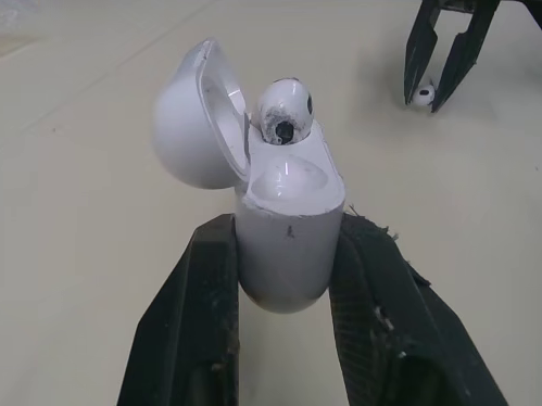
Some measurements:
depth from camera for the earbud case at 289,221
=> 7.3 centimetres
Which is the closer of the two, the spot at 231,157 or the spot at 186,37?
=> the spot at 231,157
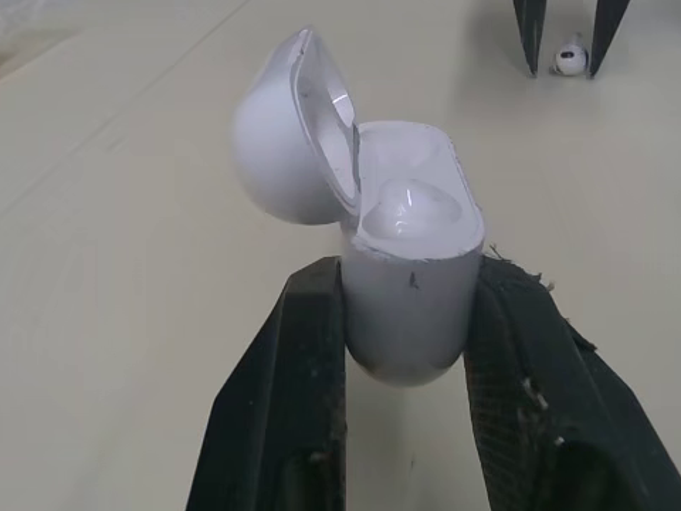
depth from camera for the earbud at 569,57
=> 28.4 centimetres
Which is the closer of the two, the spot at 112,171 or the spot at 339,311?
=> the spot at 339,311
